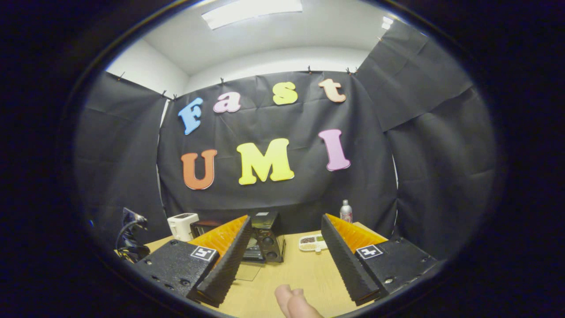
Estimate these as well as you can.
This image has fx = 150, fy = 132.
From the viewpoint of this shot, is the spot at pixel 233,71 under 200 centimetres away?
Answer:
Yes
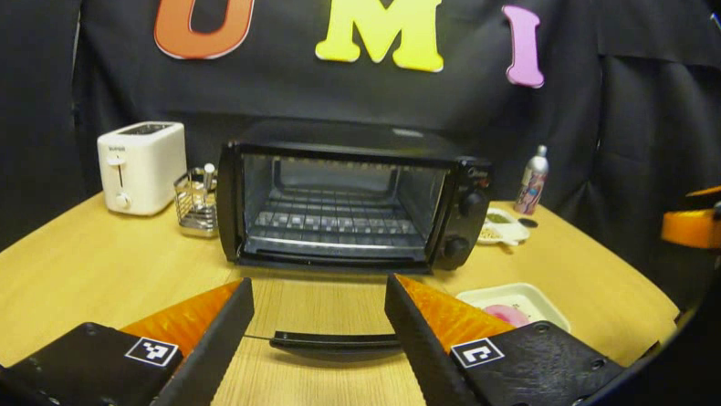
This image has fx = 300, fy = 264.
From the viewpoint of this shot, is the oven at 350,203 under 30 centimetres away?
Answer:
No
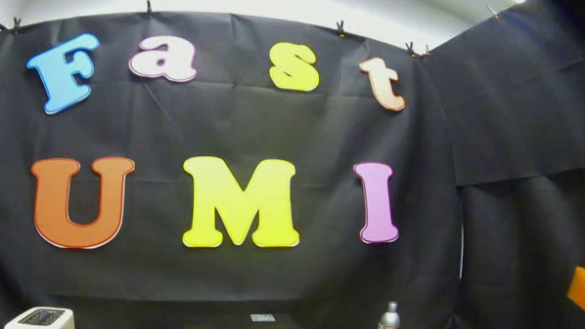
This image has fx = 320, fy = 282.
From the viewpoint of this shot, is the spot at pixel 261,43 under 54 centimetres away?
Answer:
No
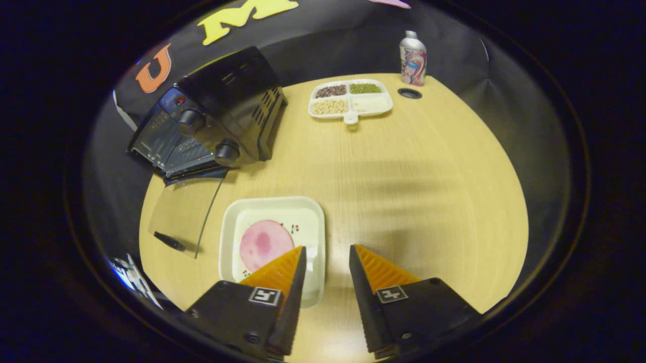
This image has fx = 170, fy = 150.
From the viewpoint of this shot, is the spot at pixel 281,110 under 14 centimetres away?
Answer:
No
